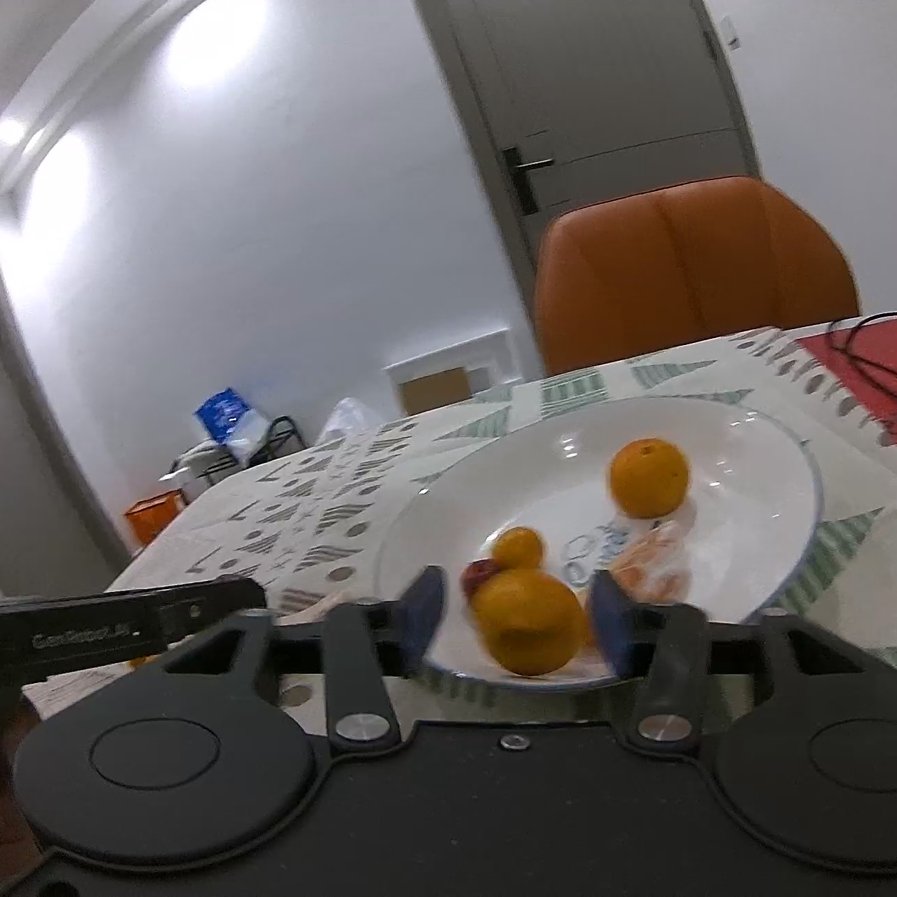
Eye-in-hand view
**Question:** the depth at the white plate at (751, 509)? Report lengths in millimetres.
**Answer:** 221 millimetres

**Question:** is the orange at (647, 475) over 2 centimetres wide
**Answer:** yes

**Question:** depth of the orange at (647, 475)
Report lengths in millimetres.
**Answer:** 247 millimetres

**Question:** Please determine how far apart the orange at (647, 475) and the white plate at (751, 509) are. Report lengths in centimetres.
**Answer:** 5.4 centimetres

